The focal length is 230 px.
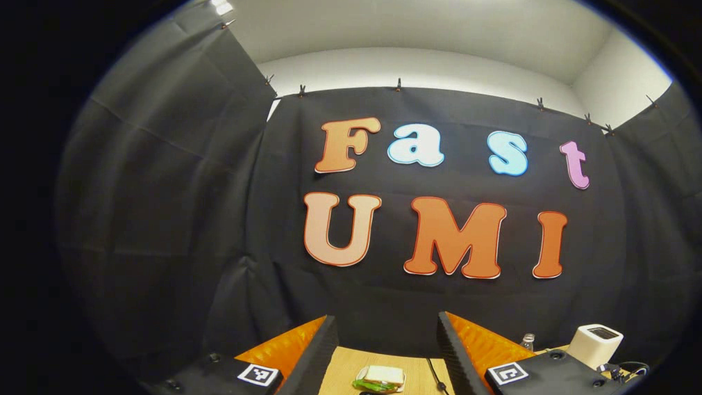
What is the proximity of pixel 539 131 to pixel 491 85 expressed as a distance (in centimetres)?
67.7

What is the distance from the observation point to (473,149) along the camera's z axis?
754 mm

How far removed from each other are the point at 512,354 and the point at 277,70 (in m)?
2.954

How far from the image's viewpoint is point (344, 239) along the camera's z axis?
2.498ft

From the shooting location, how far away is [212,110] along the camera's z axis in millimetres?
691

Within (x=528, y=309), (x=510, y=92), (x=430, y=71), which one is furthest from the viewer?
(x=430, y=71)

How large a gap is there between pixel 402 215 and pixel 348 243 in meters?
0.216

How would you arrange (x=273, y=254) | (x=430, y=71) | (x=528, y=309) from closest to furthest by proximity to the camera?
1. (x=528, y=309)
2. (x=273, y=254)
3. (x=430, y=71)

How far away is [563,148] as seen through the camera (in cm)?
62.0

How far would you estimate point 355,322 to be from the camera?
2.184ft

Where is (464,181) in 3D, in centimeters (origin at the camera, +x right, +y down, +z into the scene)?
(40.1, -7.1, 71.1)

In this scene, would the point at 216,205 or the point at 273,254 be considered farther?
the point at 273,254

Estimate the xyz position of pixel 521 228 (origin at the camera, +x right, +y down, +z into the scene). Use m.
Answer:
(0.584, 0.110, 0.582)

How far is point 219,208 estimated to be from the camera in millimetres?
721

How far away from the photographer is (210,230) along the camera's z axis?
652 millimetres

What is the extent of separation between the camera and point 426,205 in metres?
0.712

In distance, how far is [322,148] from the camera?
0.957 m

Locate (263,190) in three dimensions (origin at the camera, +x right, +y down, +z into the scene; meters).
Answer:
(-0.380, -0.038, 0.899)

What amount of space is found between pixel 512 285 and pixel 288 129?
4.087ft

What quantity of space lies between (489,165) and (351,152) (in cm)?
56.3

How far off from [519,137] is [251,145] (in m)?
1.225

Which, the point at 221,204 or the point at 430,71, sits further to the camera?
the point at 430,71

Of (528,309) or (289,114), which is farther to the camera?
(289,114)
